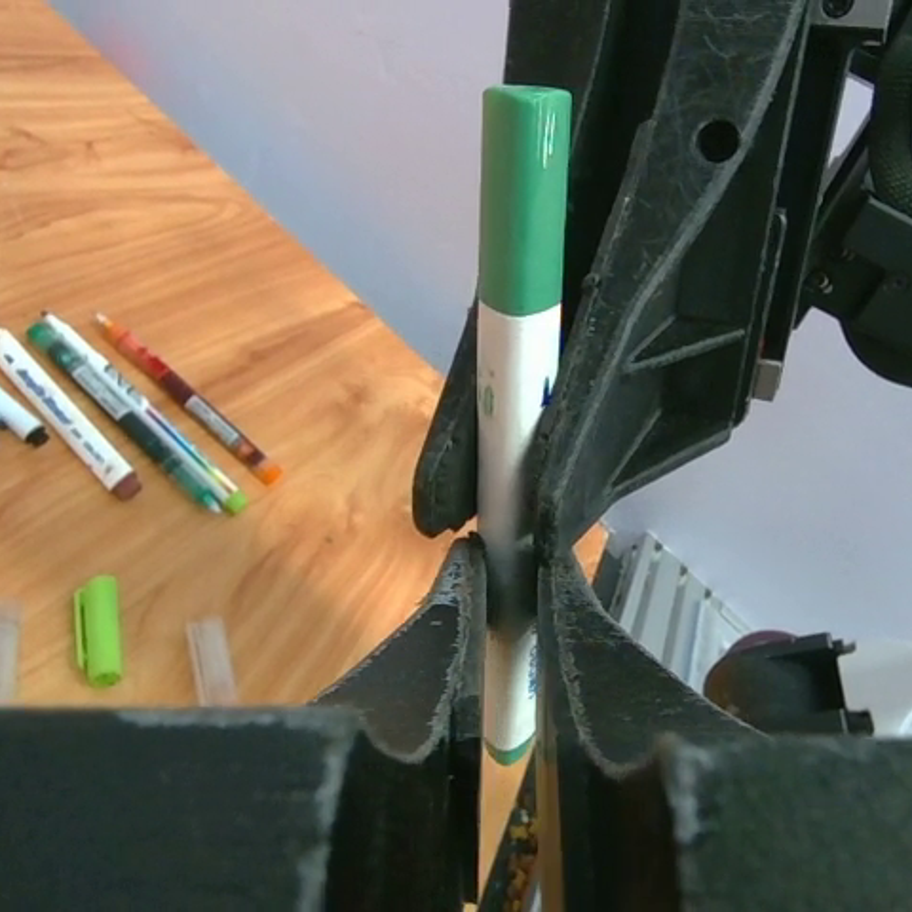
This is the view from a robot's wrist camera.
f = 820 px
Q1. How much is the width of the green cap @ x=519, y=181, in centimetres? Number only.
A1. 1.1

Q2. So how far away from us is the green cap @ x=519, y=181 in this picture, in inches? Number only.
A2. 4.3

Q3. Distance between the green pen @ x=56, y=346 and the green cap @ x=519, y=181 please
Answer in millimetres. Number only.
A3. 343

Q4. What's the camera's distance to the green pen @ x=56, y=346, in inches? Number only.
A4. 14.8

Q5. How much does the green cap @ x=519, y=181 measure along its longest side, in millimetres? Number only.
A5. 30

